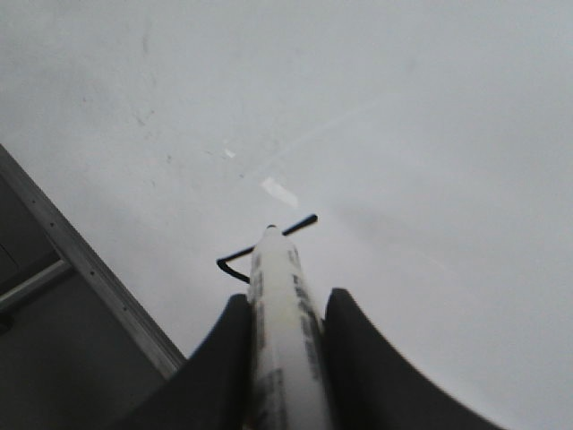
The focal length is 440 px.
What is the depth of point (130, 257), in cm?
28.6
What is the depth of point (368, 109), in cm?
21.1
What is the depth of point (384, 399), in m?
0.066
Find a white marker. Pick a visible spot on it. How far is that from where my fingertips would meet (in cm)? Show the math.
Where the fingertips would meet: at (292, 324), depth ≈ 11.7 cm
White marker: at (279, 322), depth ≈ 9.2 cm
Ahead = object depth - fingertip depth = 9.2 - 11.7 = -2.5 cm
Right of the fingertips ≈ -0.3 cm
Down from the fingertips ≈ -0.7 cm
Distance = sqrt(ahead^2 + right^2 + down^2) = sqrt((-2.5)^2 + (-0.3)^2 + (-0.7)^2) = 2.6 cm
